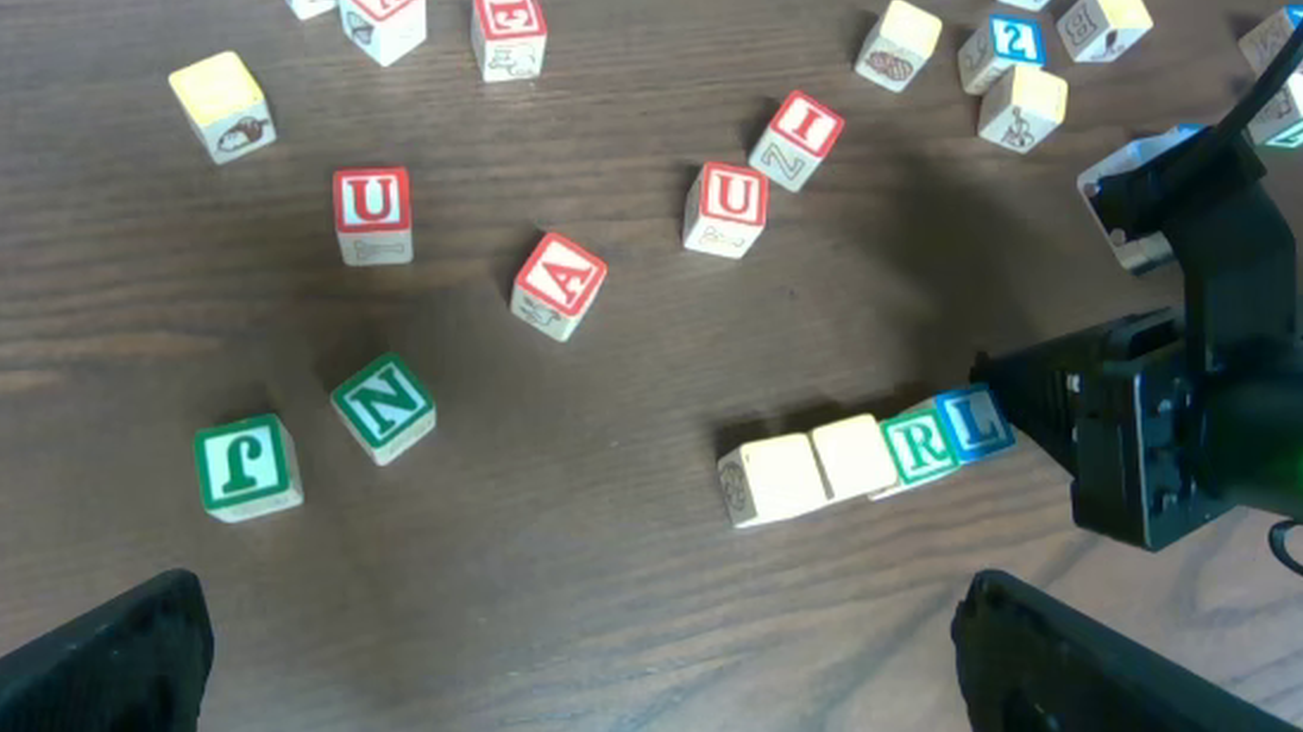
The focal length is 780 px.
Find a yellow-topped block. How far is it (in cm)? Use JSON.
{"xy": [215, 84], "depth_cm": 32.4}
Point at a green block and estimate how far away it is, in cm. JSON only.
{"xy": [384, 400], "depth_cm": 28.9}
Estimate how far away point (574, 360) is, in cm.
33.8
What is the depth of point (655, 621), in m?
0.305
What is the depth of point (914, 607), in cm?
32.5
